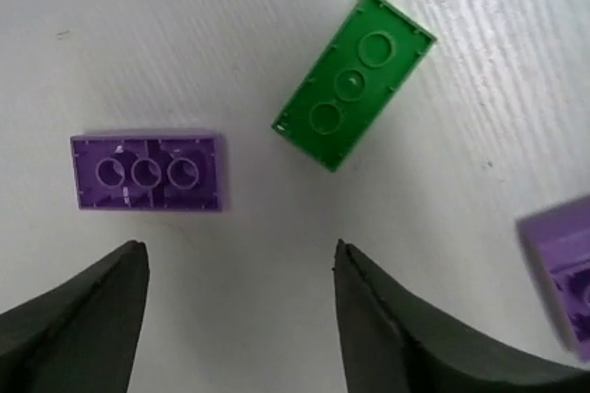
Turning the image 90 degrees counterclockwise, in which half would the purple lego at [582, 244] land, top or bottom? Format: JSON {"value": "top"}
If the image were flipped only top to bottom, which side of the purple lego at [582, 244] would the green lego at [377, 45] be on, right or left? Format: JSON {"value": "left"}
